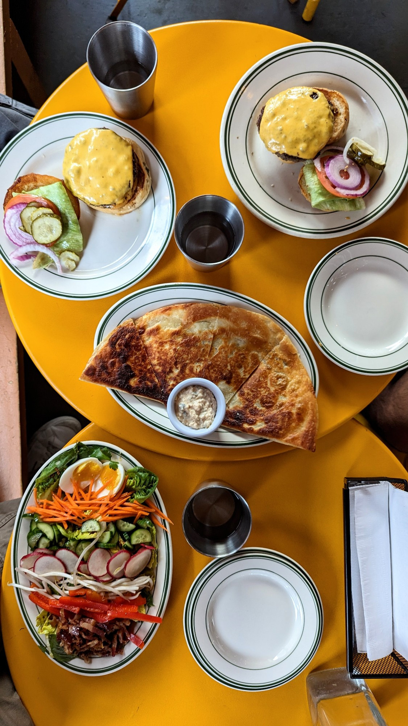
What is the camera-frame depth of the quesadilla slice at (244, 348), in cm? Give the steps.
Edge pixels: (260, 314), (205, 378)
Physical span parallel to the image plane ≈ 11.7 cm
Span in the image = √((260 − 205)² + (378 − 314)²) = 84 px
Focal length ≈ 490 px
Depth = focal length × physical span / span in the image = 490 × 11.7 / 84 = 68.2 cm
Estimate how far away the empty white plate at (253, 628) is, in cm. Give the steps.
Edge pixels: (252, 548), (252, 690)
Physical span parallel to the image plane ≈ 19.8 cm
Span in the image = 690 − 548 = 142 px
Depth = focal length × physical span / span in the image = 490 × 19.8 / 142 = 68.3 cm
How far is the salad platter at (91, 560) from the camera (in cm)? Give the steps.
Edge pixels: (91, 443), (91, 675)
Physical span parallel to the image plane ≈ 31.7 cm
Span in the image = 675 − 443 = 232 px
Depth = focal length × physical span / span in the image = 490 × 31.7 / 232 = 67.0 cm
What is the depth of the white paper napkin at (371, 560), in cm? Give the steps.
Edge pixels: (370, 486), (376, 659)
Physical span parallel to the image plane ≈ 21.9 cm
Span in the image = √((376 − 370)² + (659 − 486)²) = 173 px
Depth = focal length × physical span / span in the image = 490 × 21.9 / 173 = 62.0 cm
